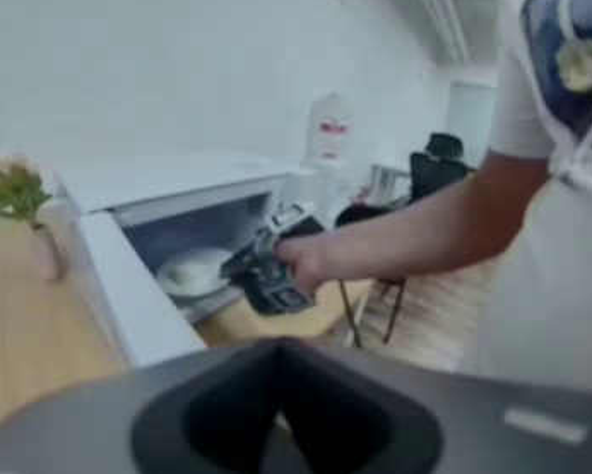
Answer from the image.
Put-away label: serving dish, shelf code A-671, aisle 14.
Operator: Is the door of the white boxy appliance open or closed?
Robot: The door is open.
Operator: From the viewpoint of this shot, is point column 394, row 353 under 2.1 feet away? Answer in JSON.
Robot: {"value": false}
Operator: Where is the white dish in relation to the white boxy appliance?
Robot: Inside the appliance
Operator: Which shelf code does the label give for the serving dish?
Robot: The shelf code is A-671.
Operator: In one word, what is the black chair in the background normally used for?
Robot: Sitting
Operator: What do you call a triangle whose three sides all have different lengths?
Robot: A scalene triangle
